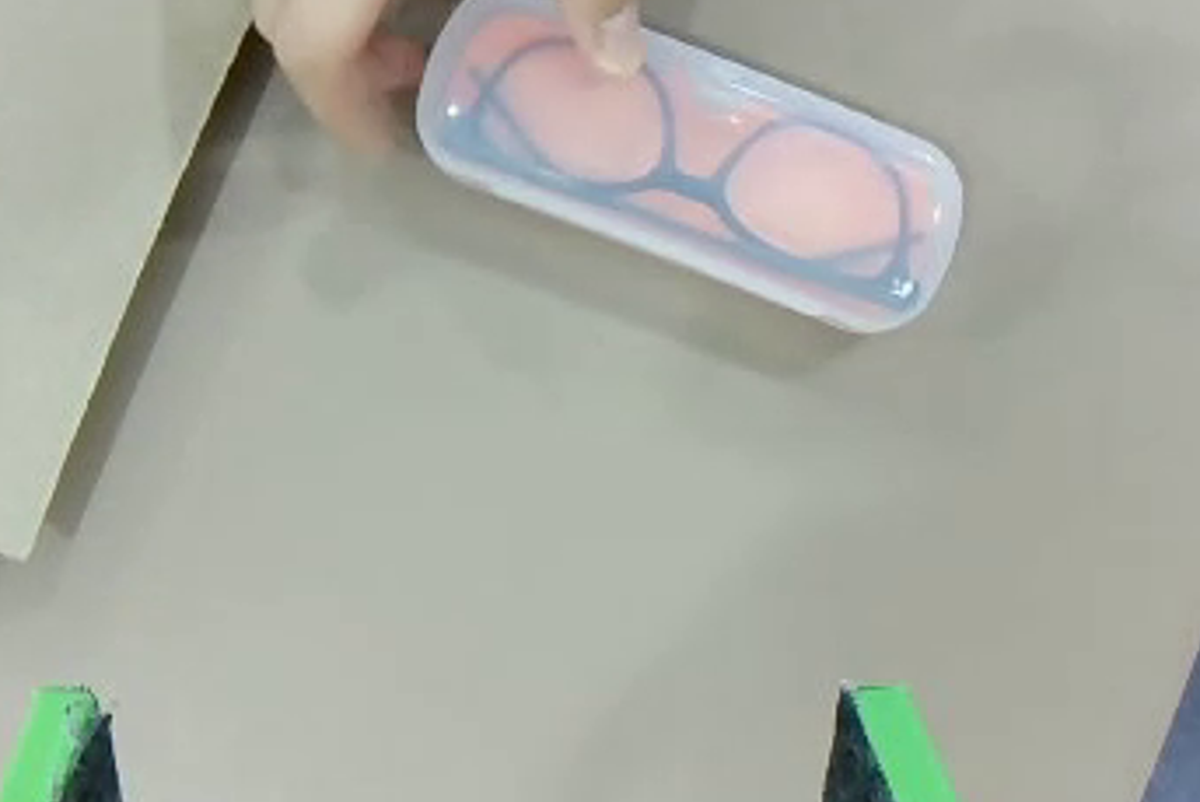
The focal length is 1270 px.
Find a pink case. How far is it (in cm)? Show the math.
Pixel: (694, 187)
Edge pixels: (432, 56), (954, 259)
Size in pixels = √((954 − 432)² + (259 − 56)²) = 560 px
True size ≈ 16.5 cm
Depth = focal length × true size / size in pixels = 1270 × 16.5 / 560 = 37.4 cm
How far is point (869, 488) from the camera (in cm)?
38.0
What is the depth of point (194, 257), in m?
0.374
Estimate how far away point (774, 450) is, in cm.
37.9
